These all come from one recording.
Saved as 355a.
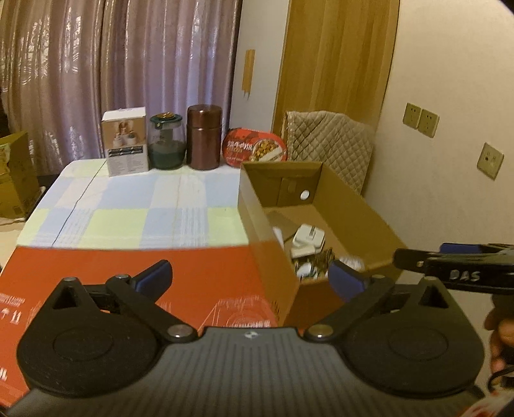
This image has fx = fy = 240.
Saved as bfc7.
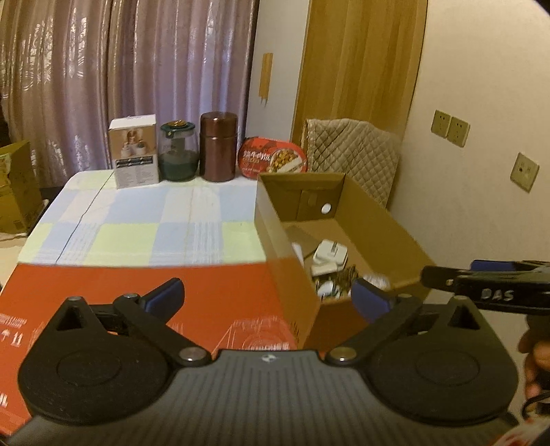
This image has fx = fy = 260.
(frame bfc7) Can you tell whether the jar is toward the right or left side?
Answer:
left
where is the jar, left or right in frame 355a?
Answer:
left
